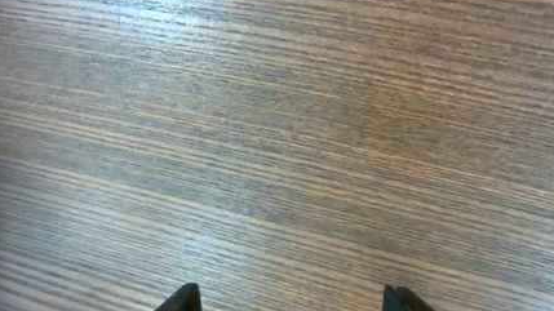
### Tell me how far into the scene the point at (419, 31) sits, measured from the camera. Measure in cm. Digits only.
11.8

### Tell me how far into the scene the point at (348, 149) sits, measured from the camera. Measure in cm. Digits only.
13.3

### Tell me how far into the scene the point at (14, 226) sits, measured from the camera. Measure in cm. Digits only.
18.6

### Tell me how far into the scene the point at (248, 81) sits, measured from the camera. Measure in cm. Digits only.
13.7

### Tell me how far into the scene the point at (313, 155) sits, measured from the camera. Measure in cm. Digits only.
13.8

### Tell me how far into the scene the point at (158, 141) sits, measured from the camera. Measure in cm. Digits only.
15.3

